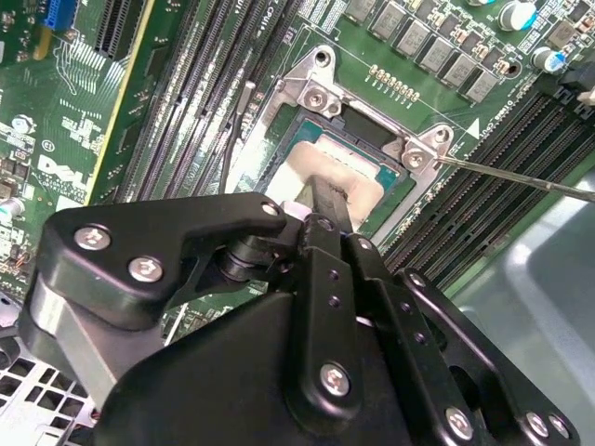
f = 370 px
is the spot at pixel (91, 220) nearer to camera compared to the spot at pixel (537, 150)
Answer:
yes
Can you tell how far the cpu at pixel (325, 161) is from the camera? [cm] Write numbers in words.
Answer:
fifteen centimetres
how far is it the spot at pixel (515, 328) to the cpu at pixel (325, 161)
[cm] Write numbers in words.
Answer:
eleven centimetres
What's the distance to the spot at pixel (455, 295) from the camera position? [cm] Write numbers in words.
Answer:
nineteen centimetres
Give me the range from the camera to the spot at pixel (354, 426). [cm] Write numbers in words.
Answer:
seven centimetres
